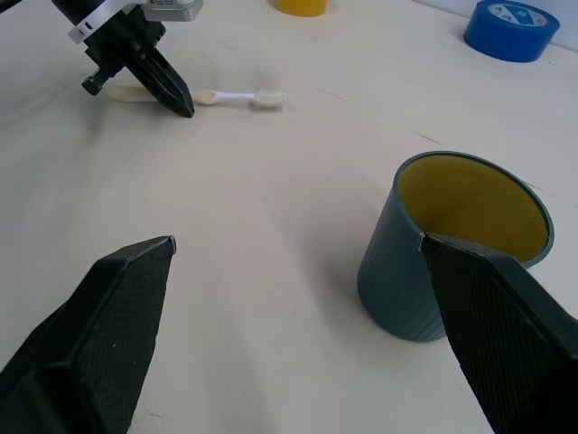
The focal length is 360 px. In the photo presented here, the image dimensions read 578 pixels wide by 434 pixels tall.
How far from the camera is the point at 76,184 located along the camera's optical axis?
0.938ft

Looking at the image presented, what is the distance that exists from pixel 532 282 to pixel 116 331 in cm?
7.9

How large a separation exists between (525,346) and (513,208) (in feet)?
0.516

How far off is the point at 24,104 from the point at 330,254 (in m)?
0.335

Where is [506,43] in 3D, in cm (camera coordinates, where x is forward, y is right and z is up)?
(50.0, 31.5, 24.5)

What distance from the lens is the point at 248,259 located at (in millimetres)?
250

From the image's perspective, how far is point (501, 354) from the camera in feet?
0.219

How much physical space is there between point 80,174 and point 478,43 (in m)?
0.552

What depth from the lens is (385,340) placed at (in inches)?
8.57

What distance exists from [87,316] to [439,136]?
1.251 ft

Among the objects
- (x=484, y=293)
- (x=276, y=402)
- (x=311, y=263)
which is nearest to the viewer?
(x=484, y=293)

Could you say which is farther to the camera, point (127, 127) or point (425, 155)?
point (127, 127)

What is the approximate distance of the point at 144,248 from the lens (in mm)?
86

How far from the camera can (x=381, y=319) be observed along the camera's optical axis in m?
0.219

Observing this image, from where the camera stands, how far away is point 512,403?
2.53 inches

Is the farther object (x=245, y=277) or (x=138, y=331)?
(x=245, y=277)

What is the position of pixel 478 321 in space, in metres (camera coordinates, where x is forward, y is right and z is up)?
(0.074, 0.041, -0.022)

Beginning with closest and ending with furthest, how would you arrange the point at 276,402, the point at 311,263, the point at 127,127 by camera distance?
the point at 276,402 → the point at 311,263 → the point at 127,127

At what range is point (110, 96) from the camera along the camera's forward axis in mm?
357

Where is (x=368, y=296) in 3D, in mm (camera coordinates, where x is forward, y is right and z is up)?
(222, 53, -49)

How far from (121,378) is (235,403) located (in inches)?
5.57

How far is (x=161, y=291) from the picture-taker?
9.2 centimetres

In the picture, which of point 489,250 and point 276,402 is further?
point 276,402
